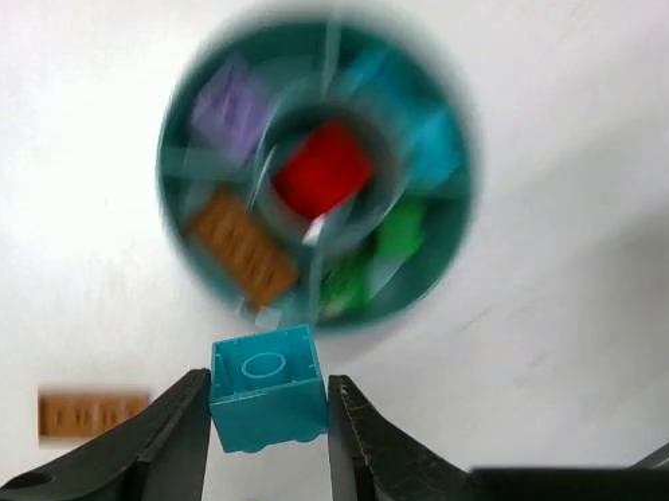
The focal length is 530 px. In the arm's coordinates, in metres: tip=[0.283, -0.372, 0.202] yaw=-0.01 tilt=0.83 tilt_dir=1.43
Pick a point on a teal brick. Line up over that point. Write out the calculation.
Teal brick: pixel (265, 380)
Spot straight below the gripper: (269, 385)
Gap right in the image: about -0.001 m
Gap up in the image: about 0.001 m
Image right, in the arm's axes = (cos(yaw), sin(yaw)) = (cos(-0.01), sin(-0.01)) = (1.000, -0.010)
Image up, in the arm's axes = (-sin(yaw), cos(yaw)) = (0.010, 1.000)
Move = gap right * image right + gap up * image up = -0.001 * (1.000, -0.010) + 0.001 * (0.010, 1.000) = (-0.001, 0.001) m
New position = tip + move = (0.283, -0.372) + (-0.001, 0.001) = (0.282, -0.371) m
Length of the move = sqrt((-0.001)^2 + 0.001^2) = 0.001 m
Lined up already (within 0.02 m)? 0.001 < 0.02, so yes
